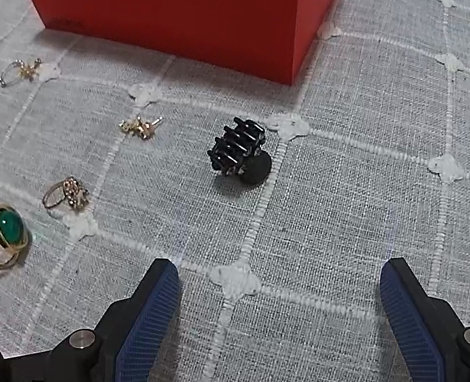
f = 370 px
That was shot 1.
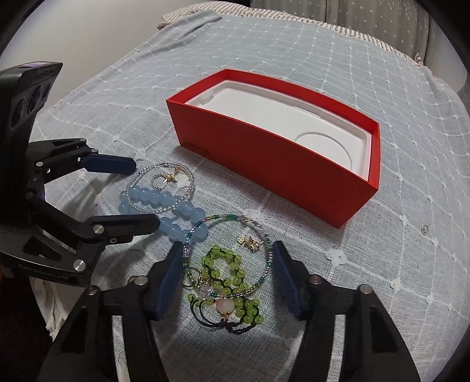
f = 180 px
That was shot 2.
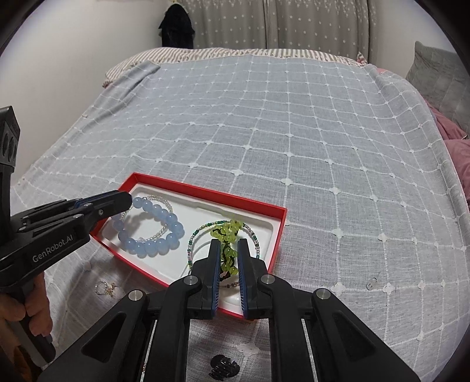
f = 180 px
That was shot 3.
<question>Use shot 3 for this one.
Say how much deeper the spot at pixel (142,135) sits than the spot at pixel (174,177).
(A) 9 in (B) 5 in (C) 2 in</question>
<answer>(B) 5 in</answer>
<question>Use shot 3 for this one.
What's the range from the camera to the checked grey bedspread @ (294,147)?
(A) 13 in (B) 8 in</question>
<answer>(A) 13 in</answer>
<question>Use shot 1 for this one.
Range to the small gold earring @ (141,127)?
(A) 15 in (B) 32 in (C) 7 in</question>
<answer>(C) 7 in</answer>
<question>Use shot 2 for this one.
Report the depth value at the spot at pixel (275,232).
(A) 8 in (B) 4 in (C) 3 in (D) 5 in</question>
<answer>(D) 5 in</answer>
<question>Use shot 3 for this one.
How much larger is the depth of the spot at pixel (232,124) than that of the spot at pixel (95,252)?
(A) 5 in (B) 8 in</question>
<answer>(B) 8 in</answer>
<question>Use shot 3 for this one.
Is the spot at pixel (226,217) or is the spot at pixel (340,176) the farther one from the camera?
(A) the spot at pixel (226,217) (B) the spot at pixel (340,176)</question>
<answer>(B) the spot at pixel (340,176)</answer>
